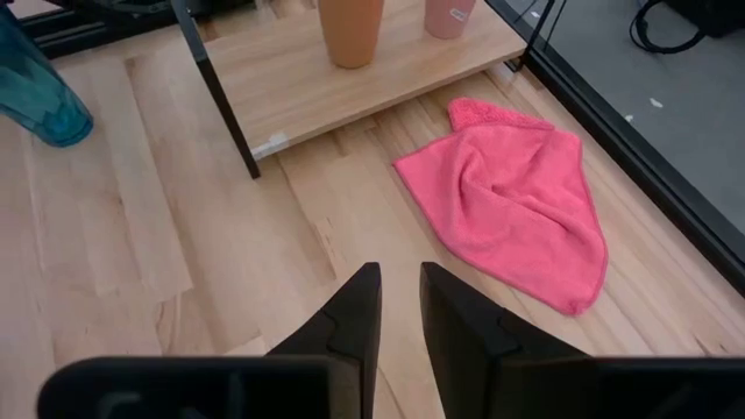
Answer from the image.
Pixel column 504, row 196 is 18 mm above the work surface.
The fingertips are 292 mm off the work surface.
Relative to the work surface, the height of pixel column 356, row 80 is 45 mm.
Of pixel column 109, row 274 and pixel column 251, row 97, pixel column 109, row 274 is lower.
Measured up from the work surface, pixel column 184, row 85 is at 0 mm.
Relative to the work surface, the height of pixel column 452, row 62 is 44 mm.
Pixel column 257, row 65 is 45 mm above the work surface.
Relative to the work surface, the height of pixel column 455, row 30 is 58 mm.
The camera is 398 mm above the work surface.
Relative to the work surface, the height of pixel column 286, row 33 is 45 mm.
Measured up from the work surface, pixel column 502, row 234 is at 16 mm.
